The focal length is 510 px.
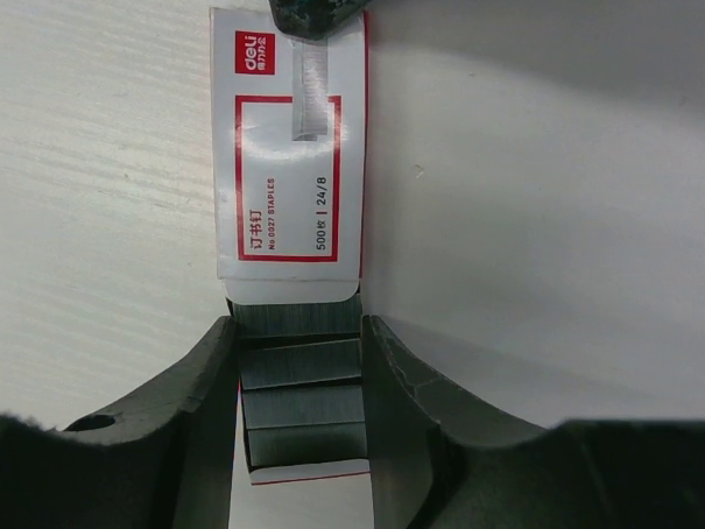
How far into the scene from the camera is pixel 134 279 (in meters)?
0.148

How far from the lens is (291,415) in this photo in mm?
145

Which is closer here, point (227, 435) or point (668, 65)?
point (227, 435)

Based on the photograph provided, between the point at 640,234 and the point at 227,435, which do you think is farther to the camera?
the point at 640,234

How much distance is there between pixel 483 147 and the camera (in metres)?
0.138

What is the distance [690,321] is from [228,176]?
0.138 m

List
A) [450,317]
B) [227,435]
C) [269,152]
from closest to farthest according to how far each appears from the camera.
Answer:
[227,435]
[269,152]
[450,317]

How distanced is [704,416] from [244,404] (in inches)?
5.57

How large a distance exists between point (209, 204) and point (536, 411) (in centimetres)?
12.0

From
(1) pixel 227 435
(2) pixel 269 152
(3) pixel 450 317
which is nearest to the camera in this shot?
(1) pixel 227 435

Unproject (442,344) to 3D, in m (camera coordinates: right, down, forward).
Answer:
(0.027, 0.024, 0.156)

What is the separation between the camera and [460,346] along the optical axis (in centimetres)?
15.6

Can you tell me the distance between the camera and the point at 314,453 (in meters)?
0.148

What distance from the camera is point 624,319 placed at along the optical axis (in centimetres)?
15.4

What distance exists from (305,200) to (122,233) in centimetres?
5.8

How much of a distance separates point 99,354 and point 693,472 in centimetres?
16.1

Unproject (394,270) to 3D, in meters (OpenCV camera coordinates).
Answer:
(0.012, 0.002, 0.148)

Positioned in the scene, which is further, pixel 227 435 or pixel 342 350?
pixel 342 350

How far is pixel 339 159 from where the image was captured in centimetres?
12.9

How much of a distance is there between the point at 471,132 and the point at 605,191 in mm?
40

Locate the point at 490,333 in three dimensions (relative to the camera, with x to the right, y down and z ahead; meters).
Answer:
(0.041, 0.021, 0.155)

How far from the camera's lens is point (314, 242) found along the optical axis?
0.437 ft

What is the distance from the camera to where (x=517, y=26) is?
0.129 metres
